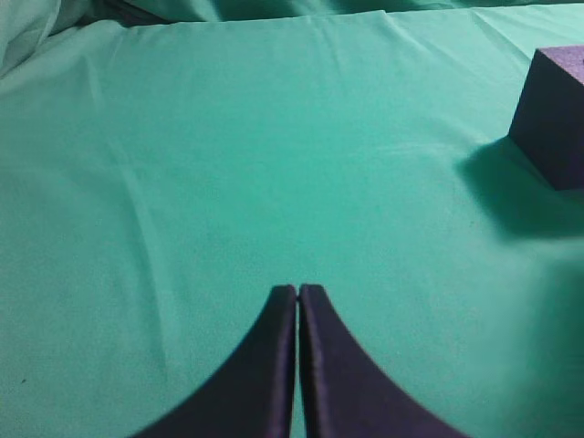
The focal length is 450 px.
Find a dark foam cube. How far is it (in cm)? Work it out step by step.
Pixel: (546, 130)
Edge pixels: (546, 48), (546, 178)
Size in the image = 178 − 48 = 130 px
Real size ≈ 9.8 cm
Distance from the camera = focal length × real size / size in the image = 450 × 9.8 / 130 = 33.9 cm
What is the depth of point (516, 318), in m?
0.256
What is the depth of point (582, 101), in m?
0.305
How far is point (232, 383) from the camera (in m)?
0.073
